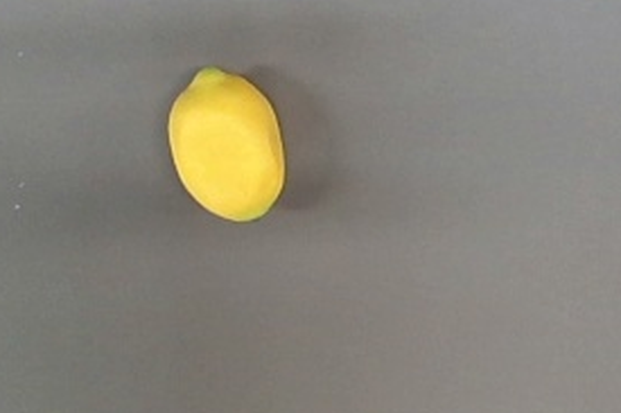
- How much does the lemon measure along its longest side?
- 8.8 centimetres
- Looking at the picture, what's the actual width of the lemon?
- 6.2 centimetres
